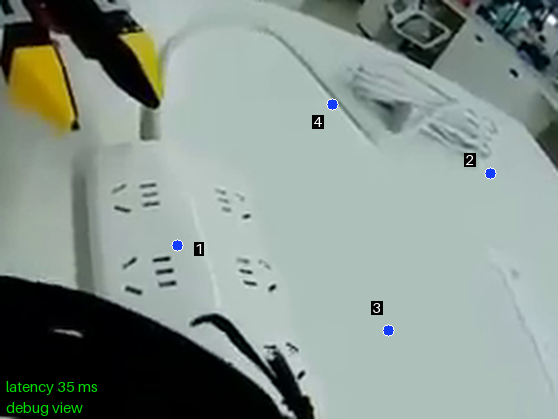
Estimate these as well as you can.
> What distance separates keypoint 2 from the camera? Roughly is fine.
From where the picture was taken, keypoint 2 is about 22 inches away.
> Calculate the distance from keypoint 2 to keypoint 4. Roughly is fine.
The direct distance between keypoint 2 and keypoint 4 works out to 11 inches.
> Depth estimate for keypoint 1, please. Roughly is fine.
Along the camera's viewing axis, keypoint 1 is 8 inches out.
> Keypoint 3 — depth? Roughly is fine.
The distance from the camera to keypoint 3 is 10 inches.
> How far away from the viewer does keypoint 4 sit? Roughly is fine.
As far as I can tell, keypoint 4 is 18 inches from the camera.
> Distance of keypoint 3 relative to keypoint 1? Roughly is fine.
The distance from keypoint 1 to keypoint 3 is 6 inches.
